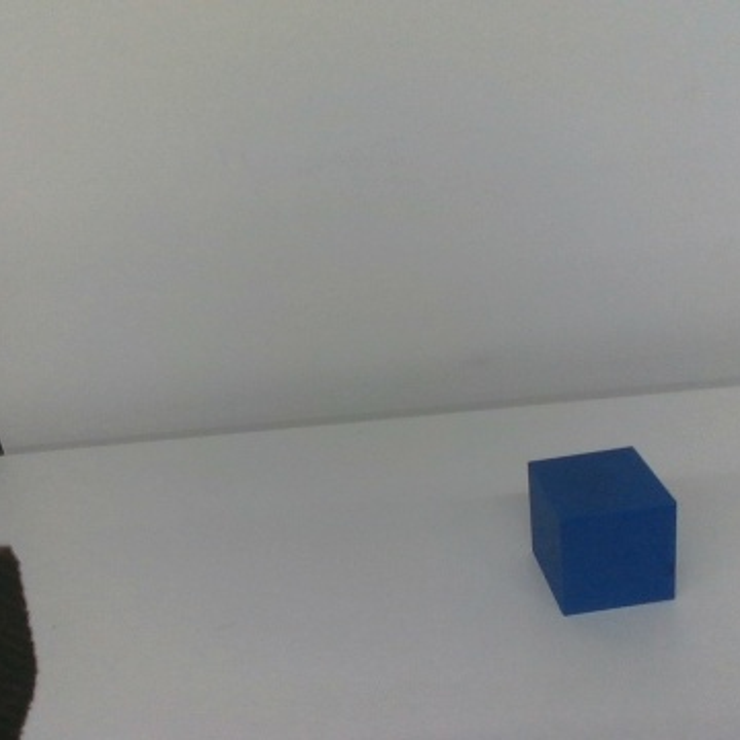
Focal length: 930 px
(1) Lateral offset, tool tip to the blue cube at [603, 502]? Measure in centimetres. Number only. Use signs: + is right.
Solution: 10.2
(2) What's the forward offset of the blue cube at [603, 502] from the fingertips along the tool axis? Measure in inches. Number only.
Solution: 9.6
